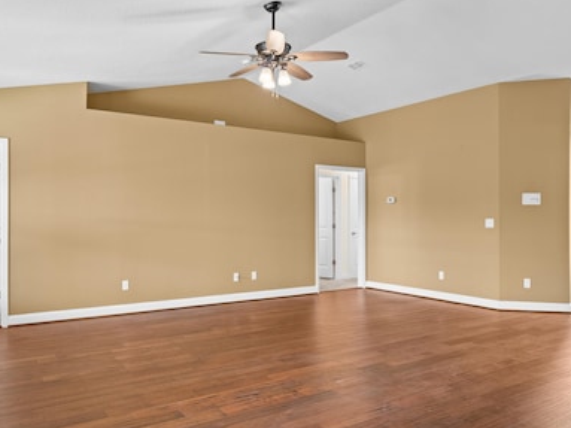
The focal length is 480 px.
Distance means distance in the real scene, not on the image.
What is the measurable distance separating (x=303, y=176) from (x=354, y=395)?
4.61 m

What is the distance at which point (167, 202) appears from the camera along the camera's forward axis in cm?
619

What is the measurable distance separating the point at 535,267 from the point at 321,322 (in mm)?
2844

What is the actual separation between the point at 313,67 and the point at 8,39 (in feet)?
13.0

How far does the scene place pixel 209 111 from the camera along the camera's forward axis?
694 cm

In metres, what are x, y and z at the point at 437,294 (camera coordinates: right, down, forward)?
(2.17, 1.15, 6.94)

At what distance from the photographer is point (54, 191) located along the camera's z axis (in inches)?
213

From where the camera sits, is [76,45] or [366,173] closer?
[76,45]

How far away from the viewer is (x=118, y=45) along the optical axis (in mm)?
4529

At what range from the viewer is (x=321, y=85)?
7246mm

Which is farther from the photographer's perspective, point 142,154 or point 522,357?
point 142,154

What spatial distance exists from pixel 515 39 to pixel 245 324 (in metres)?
4.18

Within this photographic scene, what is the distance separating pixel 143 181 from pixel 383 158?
152 inches

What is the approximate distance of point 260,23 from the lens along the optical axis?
4.54 m

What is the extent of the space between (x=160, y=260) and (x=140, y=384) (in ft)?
9.14

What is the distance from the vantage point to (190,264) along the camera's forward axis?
6350mm

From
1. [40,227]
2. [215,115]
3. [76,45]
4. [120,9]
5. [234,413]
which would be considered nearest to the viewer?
[234,413]

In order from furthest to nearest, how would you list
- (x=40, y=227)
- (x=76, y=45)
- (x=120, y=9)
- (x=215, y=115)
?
(x=215, y=115), (x=40, y=227), (x=76, y=45), (x=120, y=9)

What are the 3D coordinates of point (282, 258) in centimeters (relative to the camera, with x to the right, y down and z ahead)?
(-5, 67, 723)

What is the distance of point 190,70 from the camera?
19.6 feet

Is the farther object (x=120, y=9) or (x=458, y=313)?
(x=458, y=313)

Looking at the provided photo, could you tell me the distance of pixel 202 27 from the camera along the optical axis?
441 centimetres

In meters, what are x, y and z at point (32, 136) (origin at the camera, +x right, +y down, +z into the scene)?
(-2.85, -0.87, 5.29)
